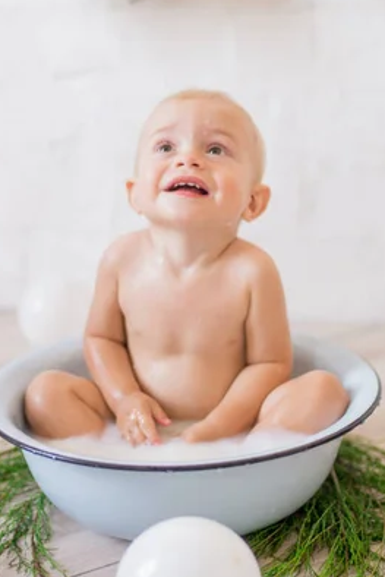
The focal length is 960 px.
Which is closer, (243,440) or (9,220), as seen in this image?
(243,440)

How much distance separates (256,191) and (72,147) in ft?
2.46

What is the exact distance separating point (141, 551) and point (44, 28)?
4.03 ft

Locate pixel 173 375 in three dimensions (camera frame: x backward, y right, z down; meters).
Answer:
(-1.14, -0.02, 0.10)

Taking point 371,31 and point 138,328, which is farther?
point 371,31

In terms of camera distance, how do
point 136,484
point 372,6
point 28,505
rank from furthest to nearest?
1. point 372,6
2. point 28,505
3. point 136,484

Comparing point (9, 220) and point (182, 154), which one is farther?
point (9, 220)

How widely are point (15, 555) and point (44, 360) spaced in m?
0.27

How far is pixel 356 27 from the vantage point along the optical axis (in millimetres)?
1729

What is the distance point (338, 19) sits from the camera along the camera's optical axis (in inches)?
68.0

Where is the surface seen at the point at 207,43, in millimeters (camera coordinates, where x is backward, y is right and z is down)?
(-1751, 27, -452)

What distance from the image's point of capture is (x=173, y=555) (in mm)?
770

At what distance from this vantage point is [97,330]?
1.17 metres

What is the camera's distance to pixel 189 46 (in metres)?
1.76

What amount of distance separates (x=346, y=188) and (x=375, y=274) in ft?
0.60

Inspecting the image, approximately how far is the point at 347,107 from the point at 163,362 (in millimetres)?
821

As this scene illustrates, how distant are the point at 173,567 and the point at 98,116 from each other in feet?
3.92

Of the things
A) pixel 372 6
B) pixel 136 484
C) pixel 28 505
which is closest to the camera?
pixel 136 484

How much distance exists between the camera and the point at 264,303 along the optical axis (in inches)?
44.0

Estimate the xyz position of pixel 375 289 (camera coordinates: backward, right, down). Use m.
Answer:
(-1.88, 0.36, 0.00)

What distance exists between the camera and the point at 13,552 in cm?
103

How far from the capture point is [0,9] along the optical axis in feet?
5.80

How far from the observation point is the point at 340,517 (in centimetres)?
106
